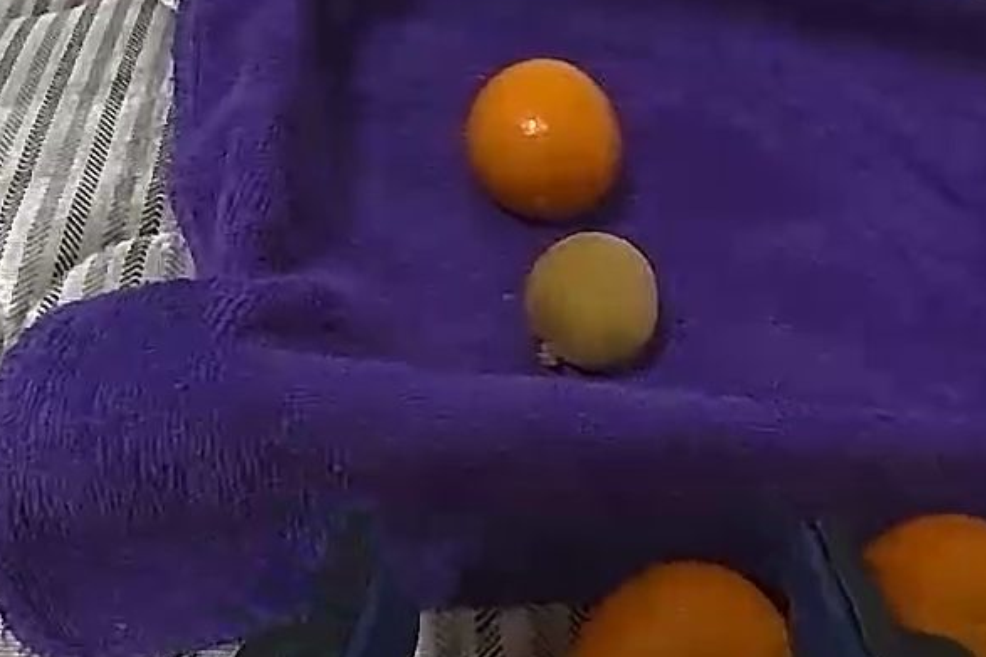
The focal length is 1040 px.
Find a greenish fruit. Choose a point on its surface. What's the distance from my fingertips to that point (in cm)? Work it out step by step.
Where the fingertips would meet: pixel (602, 552), depth ≈ 13.1 cm
Greenish fruit: pixel (593, 299), depth ≈ 18.5 cm
Forward = object depth − fingertip depth = 18.5 − 13.1 = 5.4 cm
Right of the fingertips ≈ -0.2 cm
Down from the fingertips ≈ -3.2 cm
Straight-line distance = √(forward² + right² + down²) = √(5.4² + (-0.2)² + (-3.2)²) = 6.3 cm
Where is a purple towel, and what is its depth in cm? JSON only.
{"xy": [875, 145], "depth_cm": 29.6}
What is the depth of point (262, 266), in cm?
15.0
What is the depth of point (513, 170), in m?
0.21
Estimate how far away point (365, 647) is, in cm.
9.3
